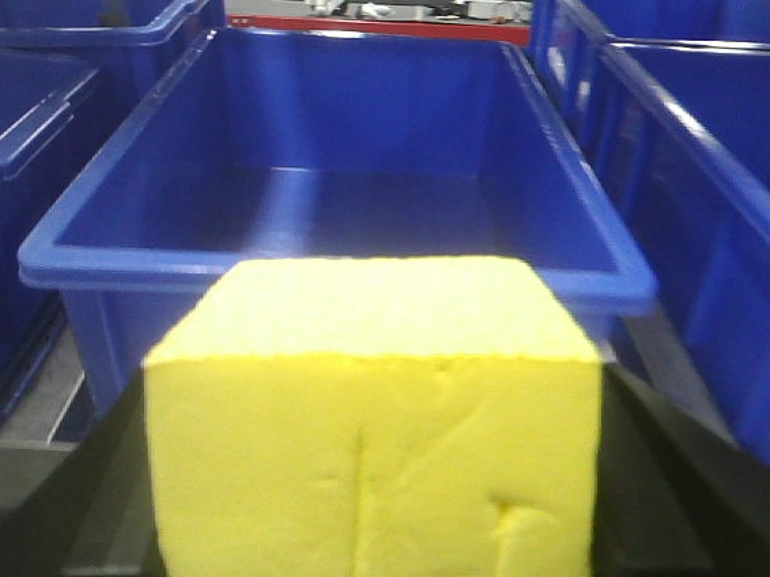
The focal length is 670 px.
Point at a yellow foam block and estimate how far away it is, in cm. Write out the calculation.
Position in the image: (374, 427)
Endpoints: (146, 416), (600, 416)
Apparent size = 600 - 146 = 454 px
Physical size ~ 5.3 cm
Depth = focal length * physical size / apparent size = 670 * 5.3 / 454 = 7.8 cm
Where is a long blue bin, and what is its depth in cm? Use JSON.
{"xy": [350, 183], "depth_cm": 82.4}
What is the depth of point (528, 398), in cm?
7.7
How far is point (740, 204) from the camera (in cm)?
45.7
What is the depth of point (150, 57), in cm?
67.5
